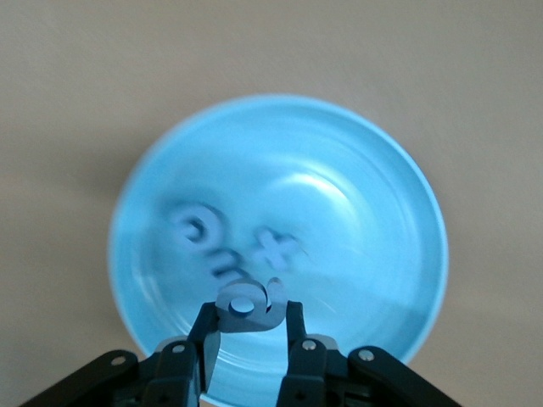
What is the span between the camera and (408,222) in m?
0.194

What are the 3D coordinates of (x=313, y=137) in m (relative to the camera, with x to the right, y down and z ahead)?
(0.023, -0.039, 0.191)

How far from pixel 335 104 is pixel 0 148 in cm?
21.1

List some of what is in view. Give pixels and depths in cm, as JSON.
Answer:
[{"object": "blue letter", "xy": [248, 305], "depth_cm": 14.7}]

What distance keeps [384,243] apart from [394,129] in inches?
2.77

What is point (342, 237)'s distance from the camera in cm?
20.5

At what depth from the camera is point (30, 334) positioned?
0.223 metres

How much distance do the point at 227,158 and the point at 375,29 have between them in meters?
0.115

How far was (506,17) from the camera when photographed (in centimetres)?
18.9

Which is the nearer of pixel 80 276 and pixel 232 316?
pixel 232 316

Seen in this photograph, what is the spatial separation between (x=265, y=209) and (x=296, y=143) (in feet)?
0.145

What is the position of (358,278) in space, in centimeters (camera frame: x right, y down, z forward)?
(5.4, 4.7, 20.8)

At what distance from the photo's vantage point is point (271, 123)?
0.188 meters

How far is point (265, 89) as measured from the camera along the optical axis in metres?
0.197

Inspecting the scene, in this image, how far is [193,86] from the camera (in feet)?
0.648

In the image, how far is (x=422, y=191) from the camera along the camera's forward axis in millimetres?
182

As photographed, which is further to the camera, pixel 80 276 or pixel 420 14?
pixel 80 276
